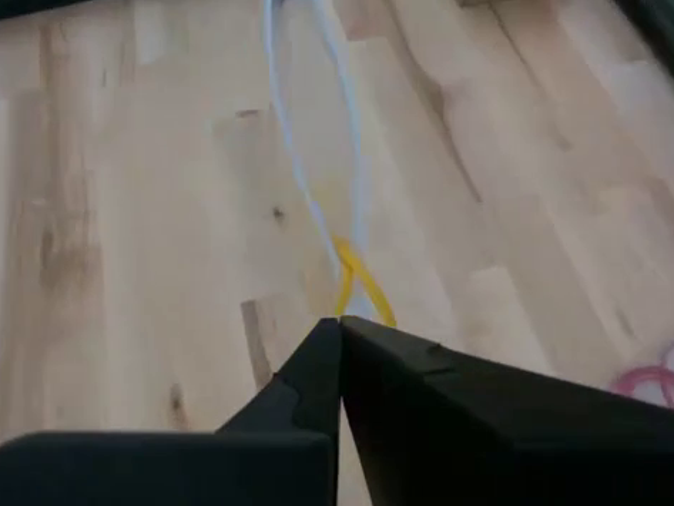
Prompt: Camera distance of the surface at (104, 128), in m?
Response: It's about 0.354 m away.

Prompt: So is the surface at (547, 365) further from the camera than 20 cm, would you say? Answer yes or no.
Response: Yes.

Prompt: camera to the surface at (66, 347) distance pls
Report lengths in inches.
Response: About 11.3 in from the camera.

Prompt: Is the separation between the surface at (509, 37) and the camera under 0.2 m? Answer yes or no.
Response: No.

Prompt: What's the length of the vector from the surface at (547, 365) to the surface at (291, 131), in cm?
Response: I get 23.8 cm.

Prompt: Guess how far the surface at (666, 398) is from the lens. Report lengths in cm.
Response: That's 28.6 cm.

